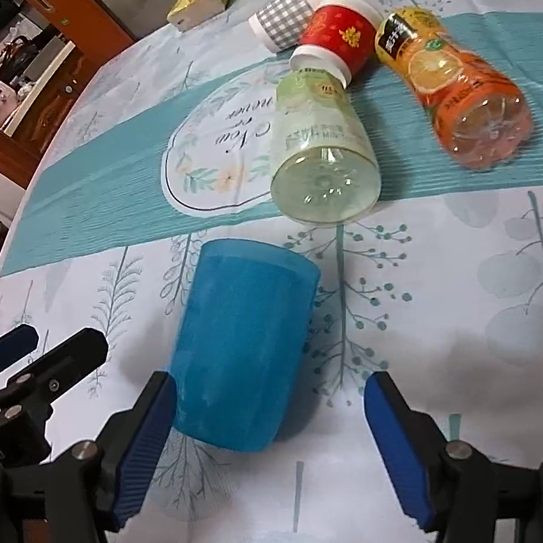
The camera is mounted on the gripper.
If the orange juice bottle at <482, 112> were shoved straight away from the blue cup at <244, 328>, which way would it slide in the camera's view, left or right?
right
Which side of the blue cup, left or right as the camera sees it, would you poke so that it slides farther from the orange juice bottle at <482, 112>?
right
